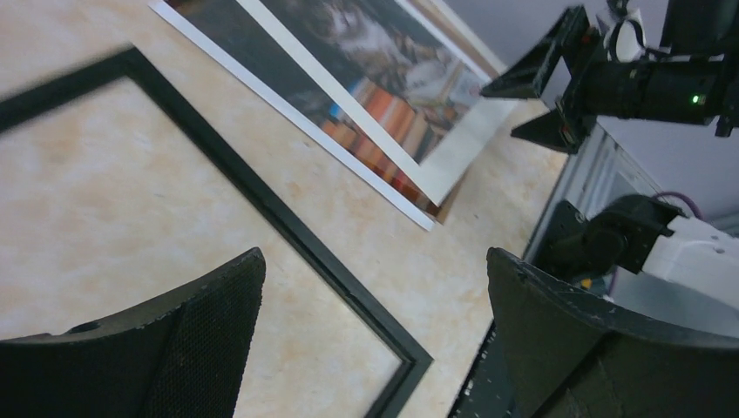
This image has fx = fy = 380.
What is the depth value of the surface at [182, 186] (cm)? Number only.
35.2
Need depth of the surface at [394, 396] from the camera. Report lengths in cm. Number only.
37.2
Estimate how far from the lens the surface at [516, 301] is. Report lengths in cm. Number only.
11.5
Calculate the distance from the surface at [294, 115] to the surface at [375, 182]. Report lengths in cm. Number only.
12.0
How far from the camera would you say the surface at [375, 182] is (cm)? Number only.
44.4
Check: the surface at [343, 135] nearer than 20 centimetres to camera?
no
